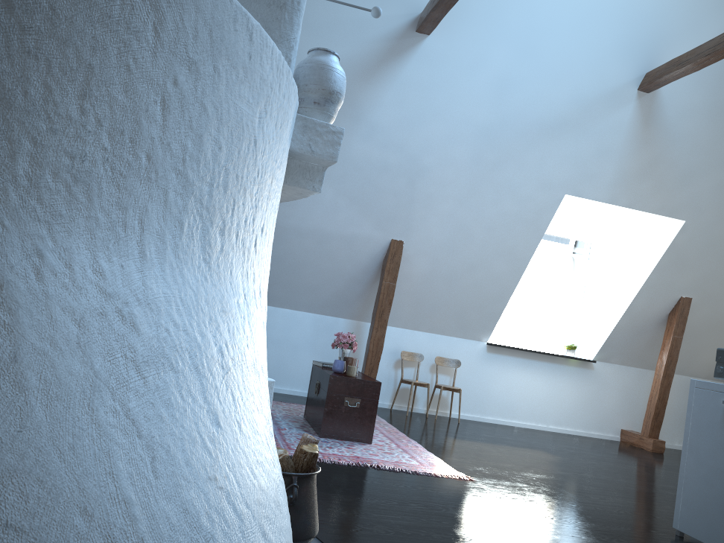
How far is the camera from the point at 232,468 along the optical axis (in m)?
1.23

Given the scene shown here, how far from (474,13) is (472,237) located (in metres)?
2.36

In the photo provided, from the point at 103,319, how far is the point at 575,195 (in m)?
6.38

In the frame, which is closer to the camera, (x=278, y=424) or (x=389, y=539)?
(x=389, y=539)

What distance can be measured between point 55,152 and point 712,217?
7.41m

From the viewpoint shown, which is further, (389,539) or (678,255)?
(678,255)

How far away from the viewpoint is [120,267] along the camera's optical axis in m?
1.20

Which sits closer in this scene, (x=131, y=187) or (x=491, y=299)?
(x=131, y=187)

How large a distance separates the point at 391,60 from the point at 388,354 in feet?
11.3

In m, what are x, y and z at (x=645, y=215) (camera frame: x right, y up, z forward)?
(3.08, 0.61, 7.20)

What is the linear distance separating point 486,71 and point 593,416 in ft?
15.4

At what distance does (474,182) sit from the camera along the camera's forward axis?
6.68 metres

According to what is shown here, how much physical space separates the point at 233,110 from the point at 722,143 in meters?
6.44

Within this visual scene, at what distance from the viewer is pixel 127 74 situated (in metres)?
1.22

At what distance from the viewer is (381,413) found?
23.8 ft

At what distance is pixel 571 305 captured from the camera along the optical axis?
80.1ft

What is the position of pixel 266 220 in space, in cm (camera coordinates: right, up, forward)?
(-27, 14, 185)

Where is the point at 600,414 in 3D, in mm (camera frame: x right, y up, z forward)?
(3013, -1805, 8380)

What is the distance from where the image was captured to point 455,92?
240 inches

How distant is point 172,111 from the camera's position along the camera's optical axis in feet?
4.36

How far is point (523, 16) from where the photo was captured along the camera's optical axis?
18.7ft

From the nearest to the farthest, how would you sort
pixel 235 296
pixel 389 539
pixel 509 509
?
pixel 235 296
pixel 389 539
pixel 509 509

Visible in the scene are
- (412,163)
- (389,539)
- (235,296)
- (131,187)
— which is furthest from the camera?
(412,163)
